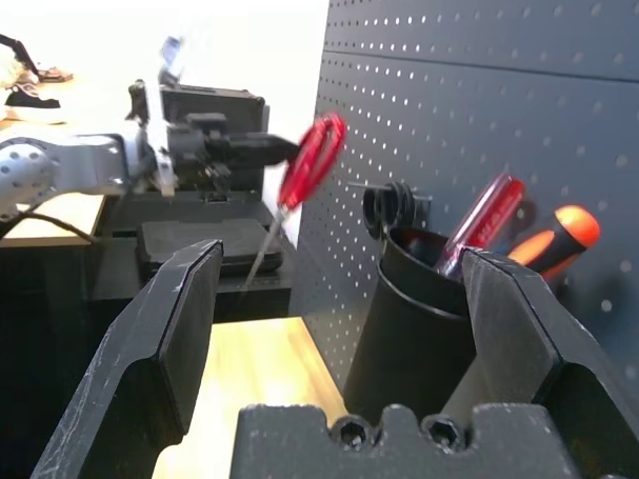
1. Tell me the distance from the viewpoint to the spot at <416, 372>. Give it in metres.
0.233 m
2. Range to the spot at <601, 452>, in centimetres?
7.2 cm
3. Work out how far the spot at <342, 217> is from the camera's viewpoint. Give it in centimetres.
54.3 cm
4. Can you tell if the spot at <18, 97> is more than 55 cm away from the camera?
yes
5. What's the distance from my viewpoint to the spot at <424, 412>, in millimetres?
246 mm
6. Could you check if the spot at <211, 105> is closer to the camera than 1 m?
no
